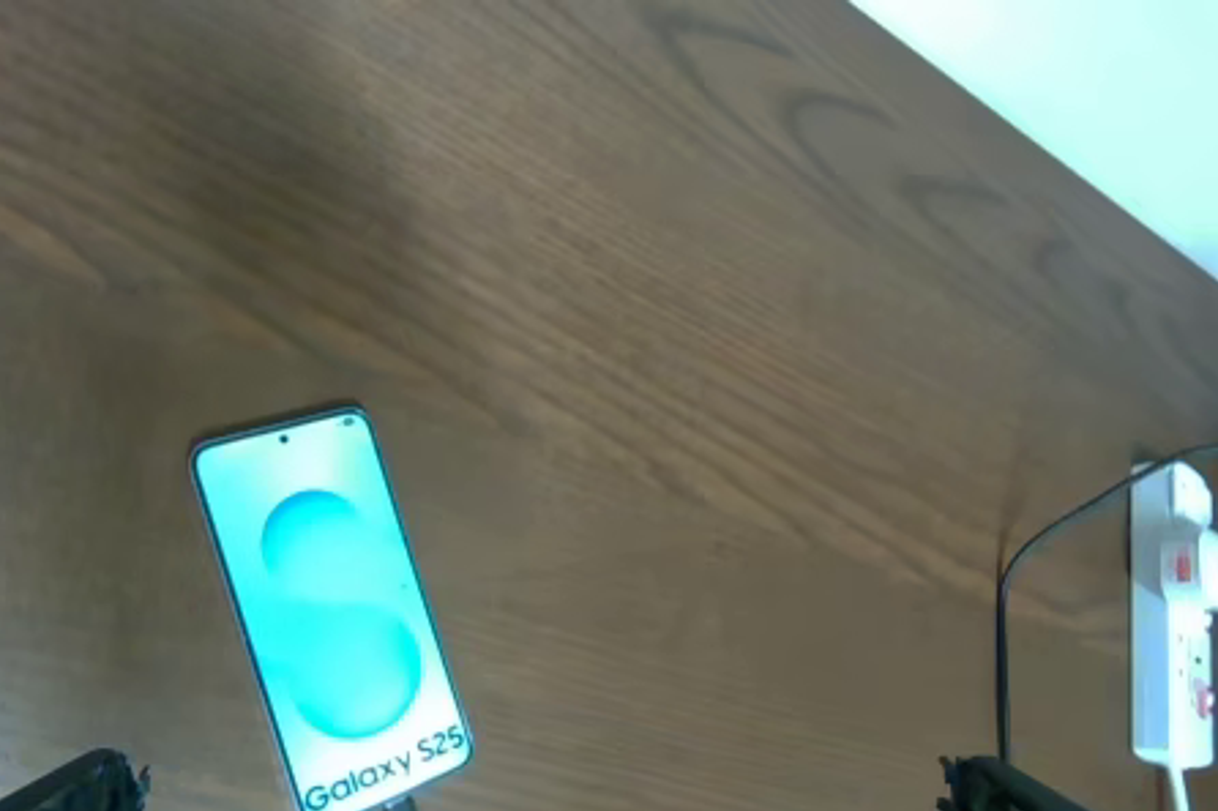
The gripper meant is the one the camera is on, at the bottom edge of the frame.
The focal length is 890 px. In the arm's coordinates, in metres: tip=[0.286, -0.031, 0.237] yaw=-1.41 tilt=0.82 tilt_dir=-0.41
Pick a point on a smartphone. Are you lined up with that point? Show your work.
Smartphone: pixel (370, 722)
Spot straight below the gripper: (174, 717)
Error right in the image ~ 0.066 m
Error up in the image ~ -0.003 m
Image right, in the arm's axes = (cos(yaw), sin(yaw)) = (cos(-1.41), sin(-1.41)) = (0.160, -0.987)
Image up, in the arm's axes = (-sin(yaw), cos(yaw)) = (0.987, 0.160)
Move = error right * image right + error up * image up = 0.066 * (0.160, -0.987) + (-0.003) * (0.987, 0.160) = (0.008, -0.066) m
Goal = tip + move = (0.286, -0.031) + (0.008, -0.066) = (0.294, -0.097) m
Distance to move = sqrt(0.008**2 + (-0.066)**2) = 0.066 m
Lined up (within 0.02 m)? 0.066 >= 0.02, so no
